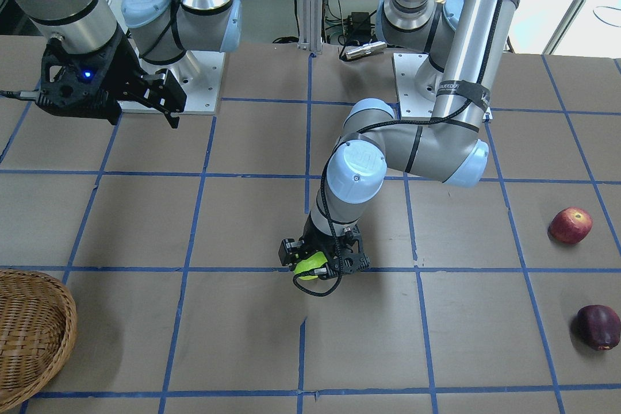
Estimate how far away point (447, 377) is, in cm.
75.8
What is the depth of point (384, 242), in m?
0.891
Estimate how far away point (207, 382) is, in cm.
73.5
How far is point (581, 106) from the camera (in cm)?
113.9
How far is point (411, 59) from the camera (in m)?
1.178
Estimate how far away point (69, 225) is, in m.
0.876
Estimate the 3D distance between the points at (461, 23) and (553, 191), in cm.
57.7
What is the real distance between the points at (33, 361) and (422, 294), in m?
0.742
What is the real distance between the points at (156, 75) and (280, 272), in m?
0.459
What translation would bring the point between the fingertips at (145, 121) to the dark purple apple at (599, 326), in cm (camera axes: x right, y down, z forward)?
78.7, 35.5, 14.7
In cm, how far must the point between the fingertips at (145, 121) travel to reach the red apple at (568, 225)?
85.3
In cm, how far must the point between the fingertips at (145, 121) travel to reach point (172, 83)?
11.0
